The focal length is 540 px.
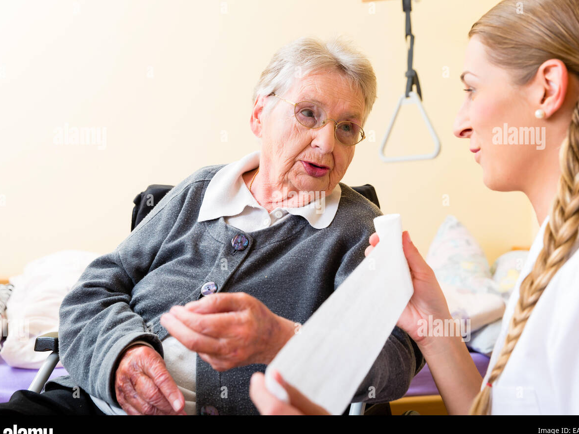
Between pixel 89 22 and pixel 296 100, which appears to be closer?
pixel 296 100

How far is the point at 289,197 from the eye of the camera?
1.23 m

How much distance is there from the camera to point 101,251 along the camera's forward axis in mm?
2680

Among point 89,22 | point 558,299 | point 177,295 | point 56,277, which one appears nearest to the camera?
point 558,299

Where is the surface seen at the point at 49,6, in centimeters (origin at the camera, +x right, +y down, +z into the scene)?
(-115, -101, 262)

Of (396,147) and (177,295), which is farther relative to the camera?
(396,147)

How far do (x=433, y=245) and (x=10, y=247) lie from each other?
2049mm

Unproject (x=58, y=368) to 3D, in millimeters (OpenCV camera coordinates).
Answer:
(-762, 501, 1786)

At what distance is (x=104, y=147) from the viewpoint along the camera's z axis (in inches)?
105

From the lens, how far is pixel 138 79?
105 inches

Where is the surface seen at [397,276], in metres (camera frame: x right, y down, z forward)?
(0.17, 0.09, 0.83)

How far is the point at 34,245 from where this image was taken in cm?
267

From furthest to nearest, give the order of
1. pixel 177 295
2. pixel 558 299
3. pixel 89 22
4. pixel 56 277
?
pixel 89 22
pixel 56 277
pixel 177 295
pixel 558 299

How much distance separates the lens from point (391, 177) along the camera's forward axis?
107 inches

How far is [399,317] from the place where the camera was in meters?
0.88

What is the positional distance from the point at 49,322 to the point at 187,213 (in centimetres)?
103

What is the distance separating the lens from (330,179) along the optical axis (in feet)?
3.96

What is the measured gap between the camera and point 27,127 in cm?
265

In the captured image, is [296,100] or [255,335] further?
[296,100]

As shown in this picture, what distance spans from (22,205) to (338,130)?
6.74ft

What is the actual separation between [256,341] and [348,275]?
387 millimetres

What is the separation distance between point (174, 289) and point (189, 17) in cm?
191

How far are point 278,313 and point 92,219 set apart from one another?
1.87m
